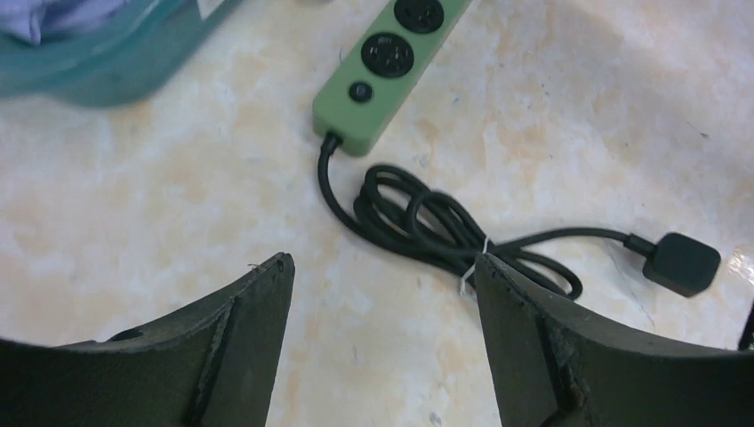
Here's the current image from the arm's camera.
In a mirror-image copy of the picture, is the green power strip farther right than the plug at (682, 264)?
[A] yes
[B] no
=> A
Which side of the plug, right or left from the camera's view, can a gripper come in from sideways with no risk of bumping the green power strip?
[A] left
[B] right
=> B
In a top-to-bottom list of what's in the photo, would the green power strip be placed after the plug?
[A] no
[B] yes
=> A
